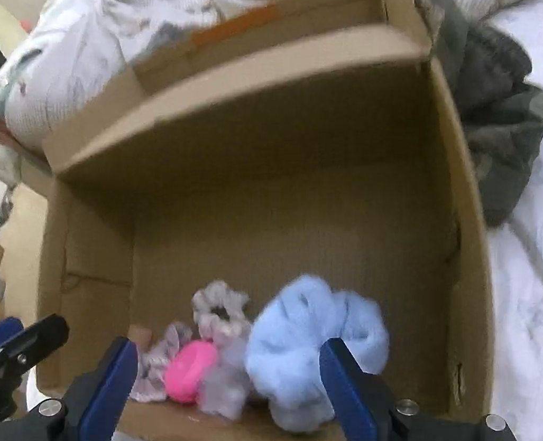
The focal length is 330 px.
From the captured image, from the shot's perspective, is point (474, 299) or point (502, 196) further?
point (502, 196)

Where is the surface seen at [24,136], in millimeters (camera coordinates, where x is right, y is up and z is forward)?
(-422, 164, 435)

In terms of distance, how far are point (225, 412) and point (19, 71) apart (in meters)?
0.710

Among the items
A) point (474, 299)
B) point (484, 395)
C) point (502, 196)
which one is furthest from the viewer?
point (502, 196)

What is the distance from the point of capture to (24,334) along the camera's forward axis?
0.394 ft

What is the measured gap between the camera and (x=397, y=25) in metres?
0.203

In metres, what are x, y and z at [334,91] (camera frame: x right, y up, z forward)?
(0.034, 0.068, 0.159)

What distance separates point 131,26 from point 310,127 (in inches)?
18.95

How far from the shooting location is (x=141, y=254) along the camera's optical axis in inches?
11.66

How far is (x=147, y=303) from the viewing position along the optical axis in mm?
277

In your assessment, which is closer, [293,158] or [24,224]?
[293,158]

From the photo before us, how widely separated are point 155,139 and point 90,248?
0.126m

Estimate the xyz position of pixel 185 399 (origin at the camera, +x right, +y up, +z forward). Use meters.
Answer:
(-0.051, -0.108, 0.171)

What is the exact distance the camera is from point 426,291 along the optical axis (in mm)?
193

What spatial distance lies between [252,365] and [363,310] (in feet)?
0.232

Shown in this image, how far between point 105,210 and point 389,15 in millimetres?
310

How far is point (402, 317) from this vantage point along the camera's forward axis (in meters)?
0.194

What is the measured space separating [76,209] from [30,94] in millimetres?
347

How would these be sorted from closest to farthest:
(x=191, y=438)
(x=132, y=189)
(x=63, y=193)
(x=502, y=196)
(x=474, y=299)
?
(x=474, y=299), (x=191, y=438), (x=502, y=196), (x=63, y=193), (x=132, y=189)

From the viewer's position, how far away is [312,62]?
16.5cm

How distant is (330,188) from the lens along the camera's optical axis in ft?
0.791

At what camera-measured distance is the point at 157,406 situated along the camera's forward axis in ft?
0.601

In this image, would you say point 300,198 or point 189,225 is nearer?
point 300,198
